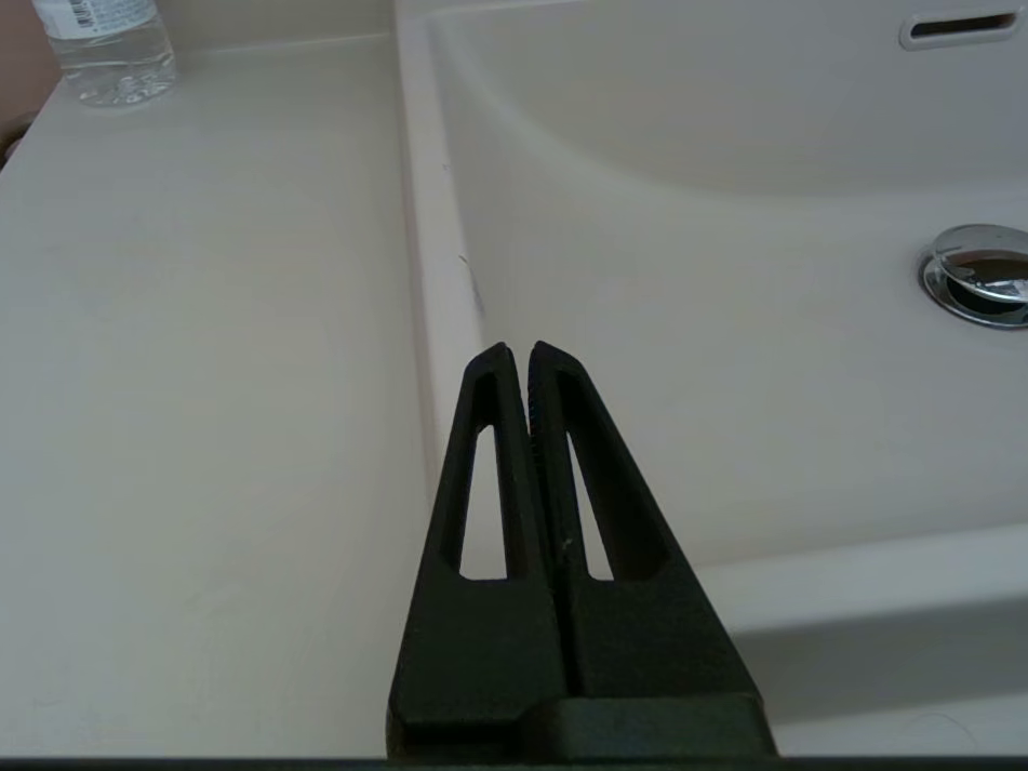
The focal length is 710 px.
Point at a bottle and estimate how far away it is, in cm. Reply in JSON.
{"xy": [109, 41], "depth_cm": 44.5}
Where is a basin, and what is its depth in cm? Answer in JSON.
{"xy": [696, 165], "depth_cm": 41.4}
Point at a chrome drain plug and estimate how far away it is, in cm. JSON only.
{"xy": [999, 274], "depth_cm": 35.9}
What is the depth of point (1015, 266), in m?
0.360
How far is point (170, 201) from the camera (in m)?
0.413
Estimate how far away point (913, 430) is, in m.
0.309
